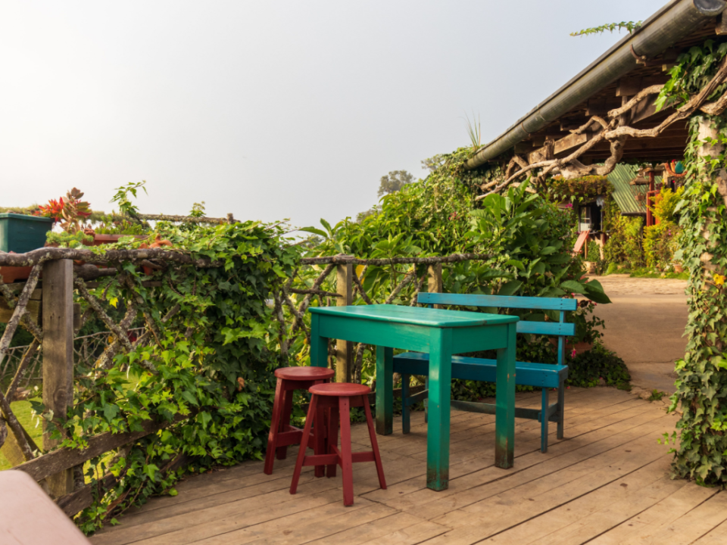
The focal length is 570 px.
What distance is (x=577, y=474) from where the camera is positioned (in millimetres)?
3153

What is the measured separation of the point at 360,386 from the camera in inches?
114

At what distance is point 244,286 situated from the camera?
10.6ft

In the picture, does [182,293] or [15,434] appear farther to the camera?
[182,293]

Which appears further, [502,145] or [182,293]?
[502,145]

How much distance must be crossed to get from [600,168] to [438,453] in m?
3.45

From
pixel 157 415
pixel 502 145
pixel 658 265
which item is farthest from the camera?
pixel 658 265

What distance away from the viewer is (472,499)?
2.78 metres

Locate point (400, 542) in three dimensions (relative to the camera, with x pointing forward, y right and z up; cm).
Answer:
(233, 15, -110)

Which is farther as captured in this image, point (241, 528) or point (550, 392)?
point (550, 392)

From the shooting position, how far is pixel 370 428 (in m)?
2.84

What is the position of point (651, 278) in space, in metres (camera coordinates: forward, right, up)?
(15.02, 7.59, -0.17)

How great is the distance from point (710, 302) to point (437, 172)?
579 centimetres

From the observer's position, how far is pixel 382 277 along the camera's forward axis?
16.3 ft

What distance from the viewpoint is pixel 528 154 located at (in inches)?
275

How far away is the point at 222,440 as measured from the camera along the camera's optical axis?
3198mm

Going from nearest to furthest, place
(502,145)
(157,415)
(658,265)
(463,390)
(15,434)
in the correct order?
(15,434)
(157,415)
(463,390)
(502,145)
(658,265)

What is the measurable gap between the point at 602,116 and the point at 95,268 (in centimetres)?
436

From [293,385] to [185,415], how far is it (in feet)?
1.89

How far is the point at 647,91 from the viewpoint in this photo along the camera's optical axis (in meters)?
4.09

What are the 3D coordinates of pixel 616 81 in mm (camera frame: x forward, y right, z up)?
(4328, 1916, 1450)

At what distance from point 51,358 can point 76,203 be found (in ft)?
2.85

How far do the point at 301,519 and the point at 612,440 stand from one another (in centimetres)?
230
